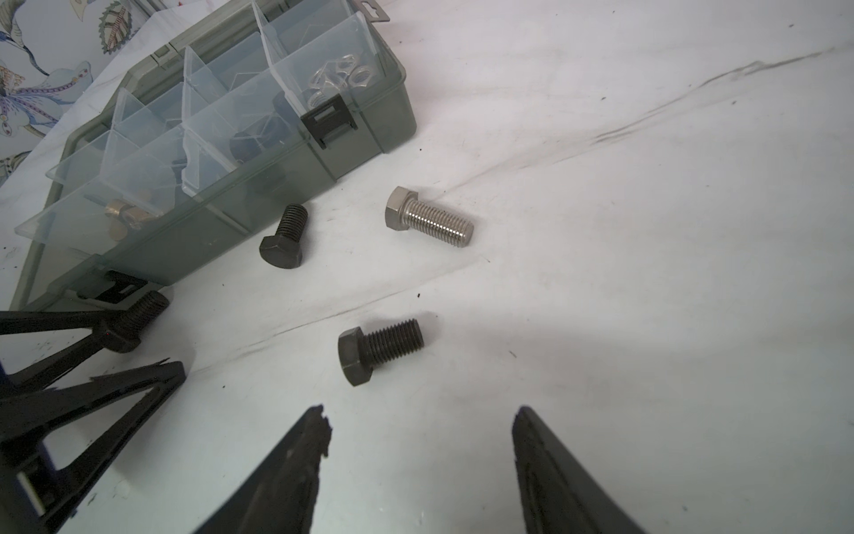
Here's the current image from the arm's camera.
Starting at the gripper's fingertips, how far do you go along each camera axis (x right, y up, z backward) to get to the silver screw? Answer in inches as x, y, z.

0.4, 2.7, -3.0

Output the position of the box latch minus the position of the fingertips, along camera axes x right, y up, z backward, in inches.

-2.0, 4.8, -3.4

